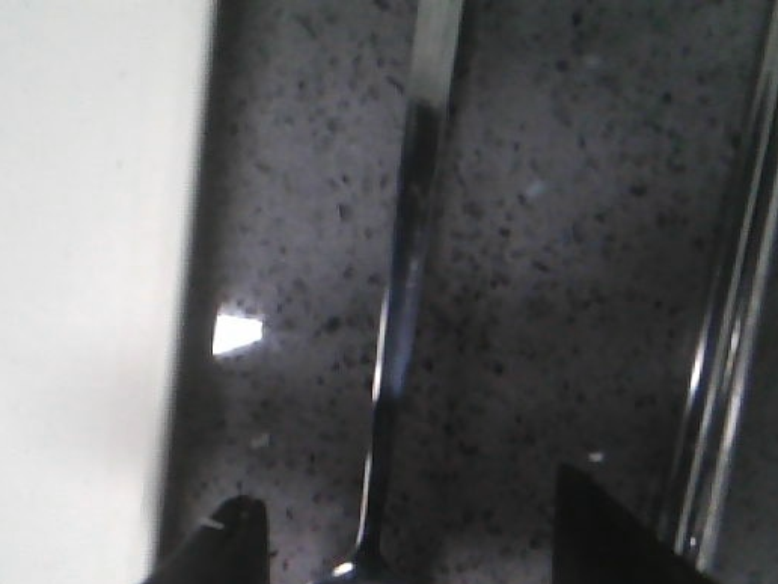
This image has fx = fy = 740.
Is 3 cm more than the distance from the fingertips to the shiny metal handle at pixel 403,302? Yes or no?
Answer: No.
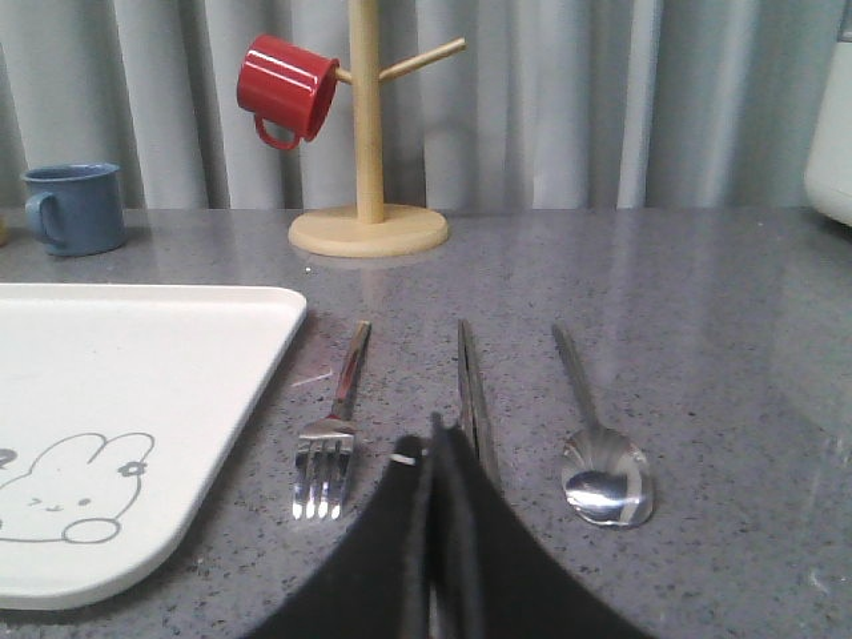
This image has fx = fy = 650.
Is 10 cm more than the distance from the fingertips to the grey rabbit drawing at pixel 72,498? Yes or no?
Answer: No.
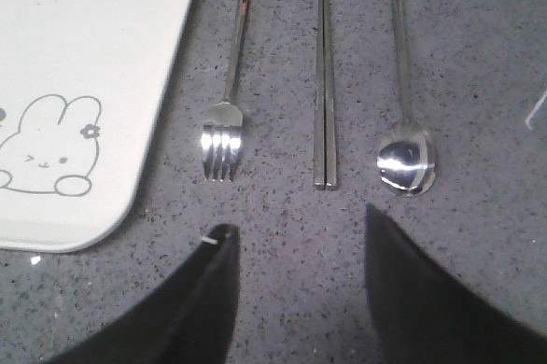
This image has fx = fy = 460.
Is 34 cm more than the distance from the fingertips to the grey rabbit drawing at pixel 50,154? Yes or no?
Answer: Yes.
